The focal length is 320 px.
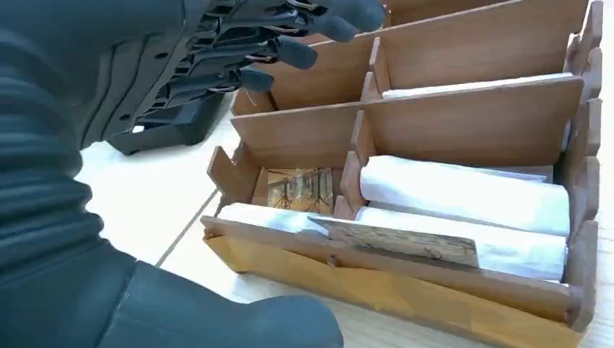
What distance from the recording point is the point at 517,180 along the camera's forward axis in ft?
0.485

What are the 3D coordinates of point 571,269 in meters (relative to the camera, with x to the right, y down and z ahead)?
(0.101, 0.035, 0.118)

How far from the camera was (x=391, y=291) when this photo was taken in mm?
159

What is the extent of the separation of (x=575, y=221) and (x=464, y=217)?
4.1 centimetres

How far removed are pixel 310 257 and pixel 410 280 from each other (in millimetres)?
53

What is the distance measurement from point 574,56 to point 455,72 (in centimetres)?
5.4

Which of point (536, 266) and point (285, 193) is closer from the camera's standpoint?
point (536, 266)

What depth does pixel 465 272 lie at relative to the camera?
123 millimetres

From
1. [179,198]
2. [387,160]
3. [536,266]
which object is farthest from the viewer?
[179,198]

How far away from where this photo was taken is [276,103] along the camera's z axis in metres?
0.251

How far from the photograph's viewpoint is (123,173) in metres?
0.445

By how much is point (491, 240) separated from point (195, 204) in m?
0.276

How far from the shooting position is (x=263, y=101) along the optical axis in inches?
9.54

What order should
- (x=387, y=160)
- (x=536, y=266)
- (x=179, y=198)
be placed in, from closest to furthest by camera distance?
(x=536, y=266) → (x=387, y=160) → (x=179, y=198)

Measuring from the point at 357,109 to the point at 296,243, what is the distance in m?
0.079

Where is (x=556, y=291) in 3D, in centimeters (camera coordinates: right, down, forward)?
(8.9, 4.1, 11.0)

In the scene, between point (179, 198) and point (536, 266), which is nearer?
point (536, 266)

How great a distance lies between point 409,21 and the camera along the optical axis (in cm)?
19.2

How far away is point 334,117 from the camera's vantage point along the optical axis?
0.601 feet

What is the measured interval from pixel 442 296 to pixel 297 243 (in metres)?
0.073

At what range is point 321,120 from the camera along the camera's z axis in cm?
18.9

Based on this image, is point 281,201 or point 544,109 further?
point 281,201

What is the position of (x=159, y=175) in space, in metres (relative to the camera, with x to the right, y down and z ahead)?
(-0.187, -0.001, 0.402)
